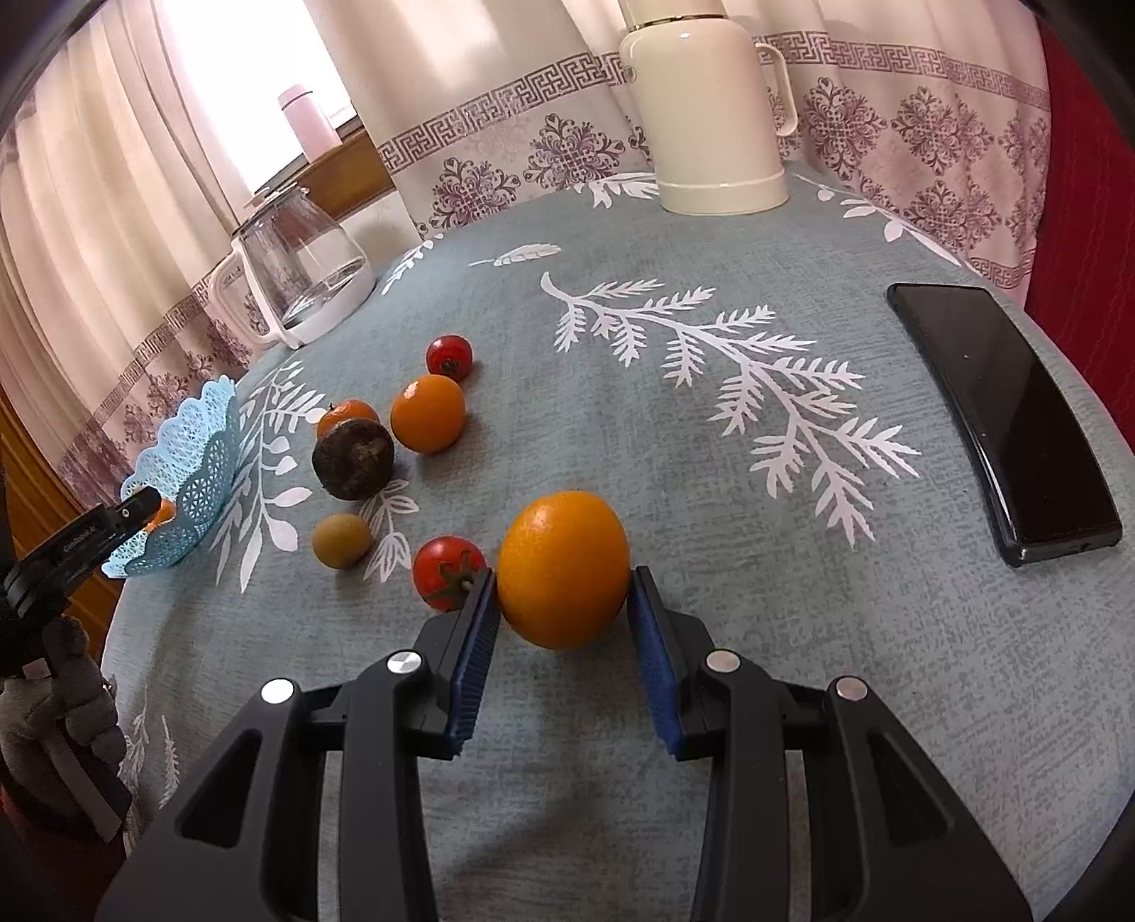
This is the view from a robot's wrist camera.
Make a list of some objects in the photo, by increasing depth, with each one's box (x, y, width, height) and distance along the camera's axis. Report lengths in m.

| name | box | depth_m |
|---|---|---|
| red tomato | [412, 536, 75, 75] | 0.140 |
| green olive | [311, 513, 61, 57] | 0.173 |
| dark brown round fruit | [312, 418, 82, 83] | 0.196 |
| red tomato | [426, 335, 47, 47] | 0.244 |
| glass electric kettle | [209, 184, 168, 165] | 0.448 |

